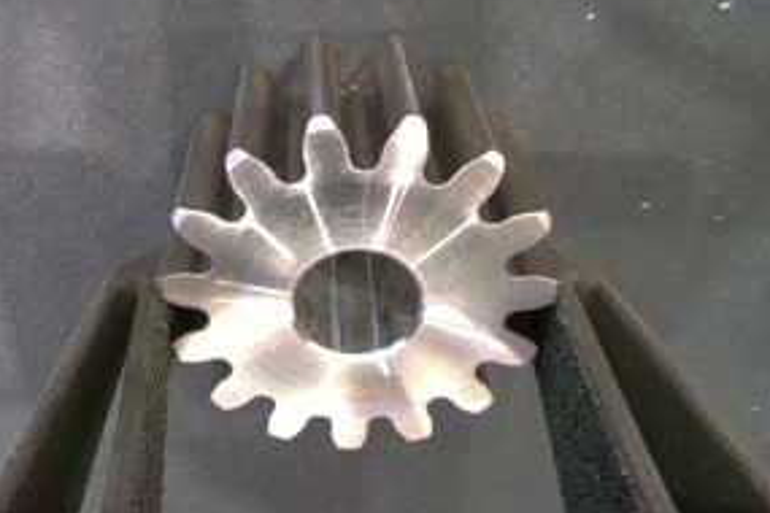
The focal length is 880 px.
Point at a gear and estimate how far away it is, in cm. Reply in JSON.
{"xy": [382, 222], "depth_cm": 9.6}
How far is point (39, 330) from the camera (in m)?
0.154
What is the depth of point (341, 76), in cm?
11.8
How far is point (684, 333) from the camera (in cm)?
15.0
